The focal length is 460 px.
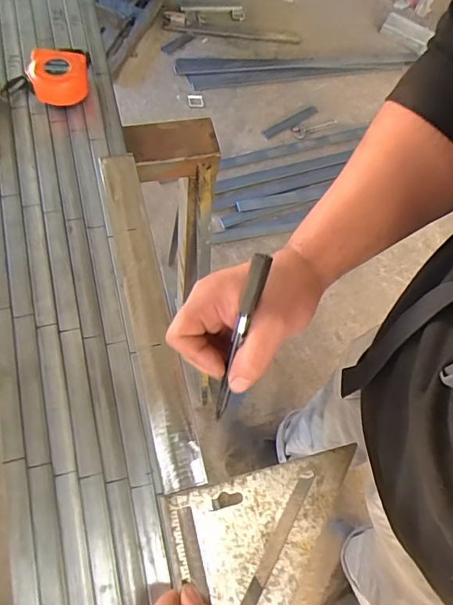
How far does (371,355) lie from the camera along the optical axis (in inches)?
15.51

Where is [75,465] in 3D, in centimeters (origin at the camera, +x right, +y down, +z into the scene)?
(-13.1, 14.1, 39.6)

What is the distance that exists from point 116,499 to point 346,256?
11.03 inches

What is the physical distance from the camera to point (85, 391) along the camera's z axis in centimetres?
42.0

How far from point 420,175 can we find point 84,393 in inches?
13.49

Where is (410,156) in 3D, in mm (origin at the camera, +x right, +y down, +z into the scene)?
(143, -113, 353)

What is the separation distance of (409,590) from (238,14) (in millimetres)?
1989

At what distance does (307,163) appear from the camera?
5.218ft

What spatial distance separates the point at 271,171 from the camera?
156.0cm

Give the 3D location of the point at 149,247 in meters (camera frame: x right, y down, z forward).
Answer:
(-0.079, -0.057, 0.473)

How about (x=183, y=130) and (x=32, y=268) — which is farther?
(x=183, y=130)

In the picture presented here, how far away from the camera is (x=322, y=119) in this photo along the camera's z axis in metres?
1.677

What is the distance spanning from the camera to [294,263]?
0.361 m

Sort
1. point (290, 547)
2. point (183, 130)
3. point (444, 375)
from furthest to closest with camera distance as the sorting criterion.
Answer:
point (183, 130) → point (290, 547) → point (444, 375)

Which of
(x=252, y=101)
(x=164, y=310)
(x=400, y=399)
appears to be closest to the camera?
(x=400, y=399)

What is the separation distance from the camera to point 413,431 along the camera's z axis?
30.5cm

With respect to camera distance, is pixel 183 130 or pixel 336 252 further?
pixel 183 130

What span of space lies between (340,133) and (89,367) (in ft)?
4.937

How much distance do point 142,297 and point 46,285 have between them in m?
0.097

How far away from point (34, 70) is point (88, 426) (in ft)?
1.284

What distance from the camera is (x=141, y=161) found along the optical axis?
0.540 m

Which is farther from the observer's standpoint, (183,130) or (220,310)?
(183,130)

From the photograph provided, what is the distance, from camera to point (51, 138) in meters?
0.522
